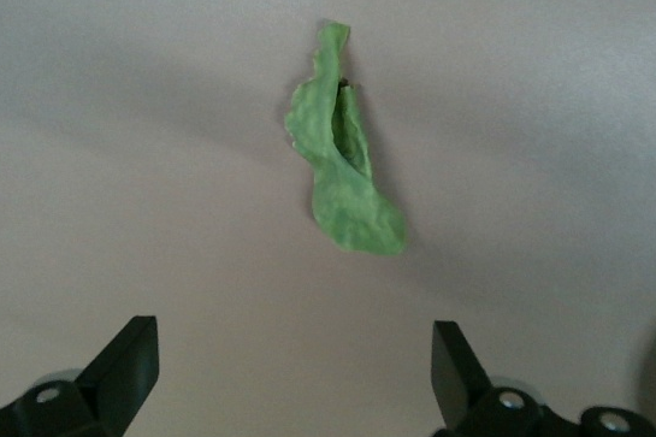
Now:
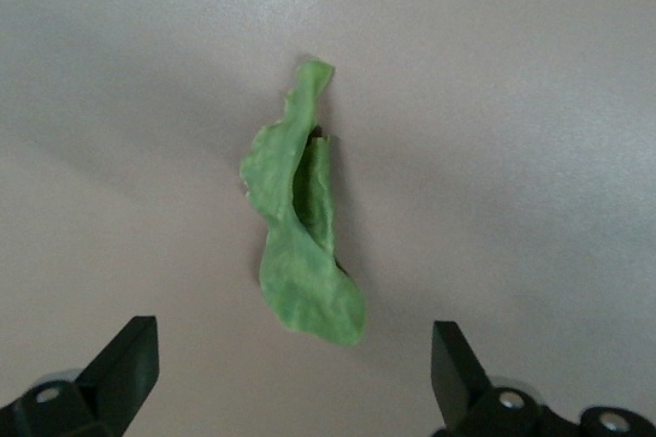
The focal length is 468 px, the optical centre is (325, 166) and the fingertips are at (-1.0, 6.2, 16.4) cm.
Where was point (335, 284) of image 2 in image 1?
[377, 203]
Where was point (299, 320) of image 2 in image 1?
[351, 241]
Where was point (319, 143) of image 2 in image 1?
[347, 91]
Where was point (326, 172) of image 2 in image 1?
[356, 114]
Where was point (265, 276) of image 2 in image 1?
[318, 209]
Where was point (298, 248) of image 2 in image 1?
[343, 177]
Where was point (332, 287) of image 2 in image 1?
[375, 205]
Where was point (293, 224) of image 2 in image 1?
[336, 158]
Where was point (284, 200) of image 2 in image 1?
[327, 140]
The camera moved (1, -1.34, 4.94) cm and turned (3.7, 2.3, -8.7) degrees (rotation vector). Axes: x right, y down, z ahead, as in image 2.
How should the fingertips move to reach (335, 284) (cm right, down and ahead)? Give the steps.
Same point in image 1: (377, 203)
Lens distortion: small
Corrected for the turn = (377, 203) rotated by (-3.7, -2.3, 8.7) degrees = (350, 239)
Disparity in y = 239 − 284 = -45 px
Pixels from centre = 239 − 166 = 73 px
Depth = (focal length × move down − pixels from centre × move ahead) ÷ disparity = (468 × (-1.34) − 73 × 4.94) ÷ (-45) = (-627.12 − 360.62) ÷ (-45) = -987.74 ÷ (-45) = 21.9 cm
Right of the camera = (x − centre x) × depth ÷ focal length = (335 − 325) × 21.9 ÷ 468 = 0.5 cm
Down from the camera = (y − centre y) × depth ÷ focal length = (284 − 166) × 21.9 ÷ 468 = 5.5 cm
Offset = (right, down, depth) − fingertips = (0.5, 5.5, 21.9) − (-1.0, 6.2, 16.4) = (1.5, -0.7, 5.5) cm
Between the fingers? no
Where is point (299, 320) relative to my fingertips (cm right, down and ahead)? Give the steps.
Same point in image 1: (351, 241)
Lens distortion: small
Corrected for the turn = (351, 241) rotated by (-3.7, -2.3, 8.7) degrees = (318, 274)
Disparity in y = 274 − 320 = -46 px
Pixels from centre = 274 − 166 = 108 px
Depth = (focal length × move down − pixels from centre × move ahead) ÷ disparity = (468 × (-1.34) − 108 × 4.94) ÷ (-46) = (-627.12 − 533.52) ÷ (-46) = -1160.64 ÷ (-46) = 25.2 cm
Right of the camera = (x − centre x) × depth ÷ focal length = (299 − 325) × 25.2 ÷ 468 = -1.4 cm
Down from the camera = (y − centre y) × depth ÷ focal length = (320 − 166) × 25.2 ÷ 468 = 8.3 cm
Offset = (right, down, depth) − fingertips = (-1.4, 8.3, 25.2) − (-1.0, 6.2, 16.4) = (-0.4, 2.1, 8.8) cm
Between the fingers? no
